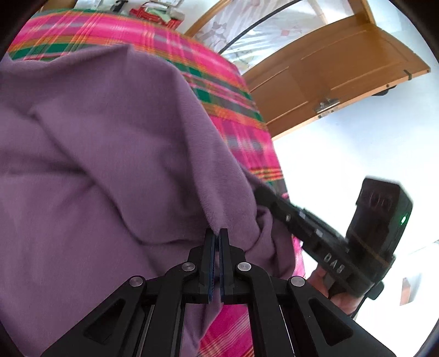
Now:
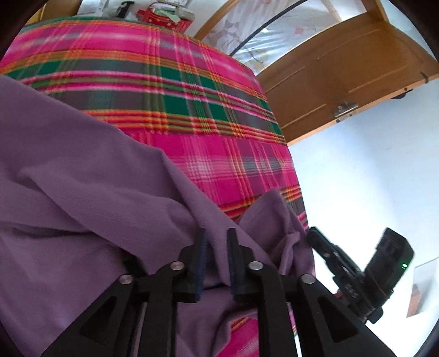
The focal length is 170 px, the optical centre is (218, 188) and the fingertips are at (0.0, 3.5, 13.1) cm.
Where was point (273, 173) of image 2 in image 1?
[255, 153]
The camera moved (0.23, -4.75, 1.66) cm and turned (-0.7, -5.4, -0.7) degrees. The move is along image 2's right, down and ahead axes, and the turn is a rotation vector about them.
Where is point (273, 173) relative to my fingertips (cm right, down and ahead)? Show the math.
Same point in image 1: (255, 153)
Lens distortion: small
Corrected for the turn = (255, 153) rotated by (0.7, 5.4, 0.7) degrees = (273, 150)
Shift in y = 150 − 173 = -23 px
Pixels from centre = 150 − 188 = -38 px
Depth = (focal length × move down − pixels from centre × move ahead) ÷ shift = (170 × (-4.75) − (-38) × 1.66) ÷ (-23) = (-807.5 − (-63.08)) ÷ (-23) = -744.42 ÷ (-23) = 32.4 cm
Right of the camera ≈ 11.0 cm
Down from the camera ≈ -3.1 cm
Offset = (right, down, depth) − fingertips = (11.0, -3.1, 32.4) − (0.0, 3.5, 13.1) = (11.0, -6.6, 19.3) cm
Between the fingers? no
